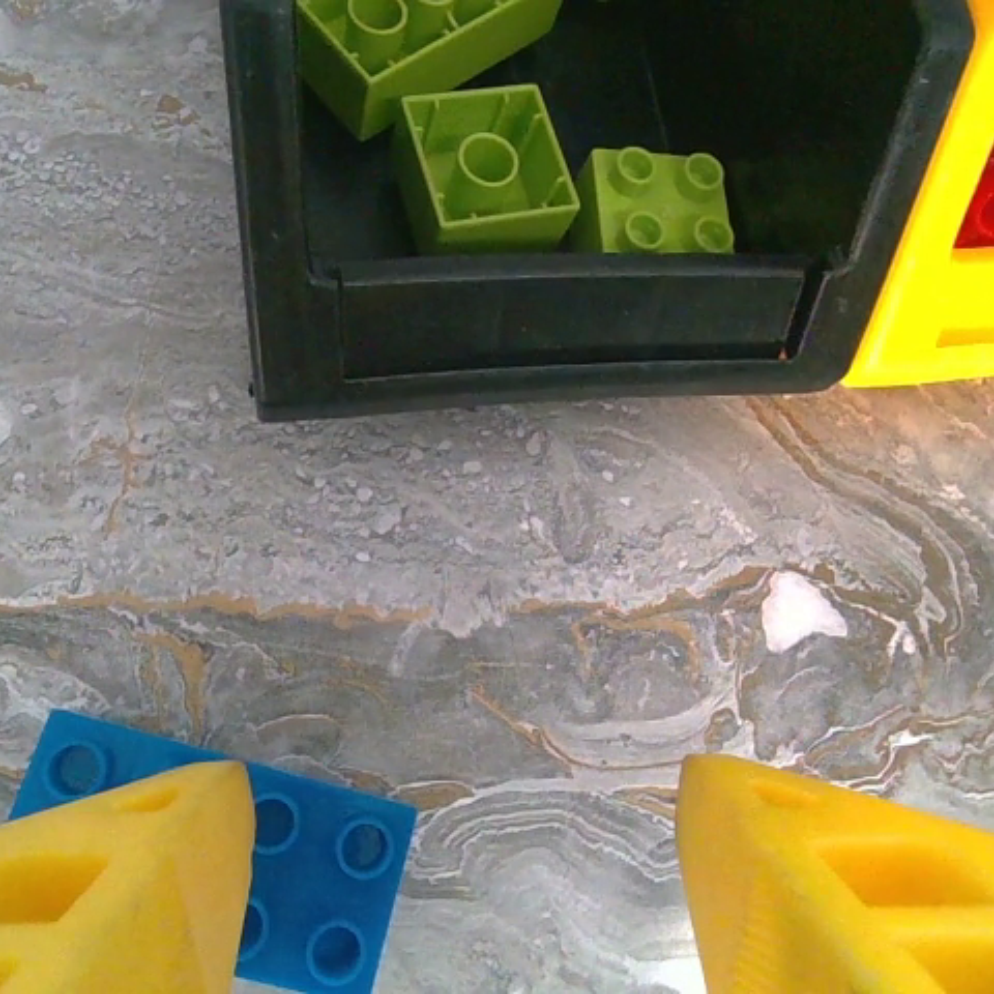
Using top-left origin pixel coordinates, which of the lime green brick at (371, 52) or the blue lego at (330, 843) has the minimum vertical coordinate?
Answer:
The lime green brick
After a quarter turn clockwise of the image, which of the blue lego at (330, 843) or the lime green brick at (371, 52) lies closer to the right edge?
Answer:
The lime green brick
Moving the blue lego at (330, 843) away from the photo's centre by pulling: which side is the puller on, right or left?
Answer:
Left
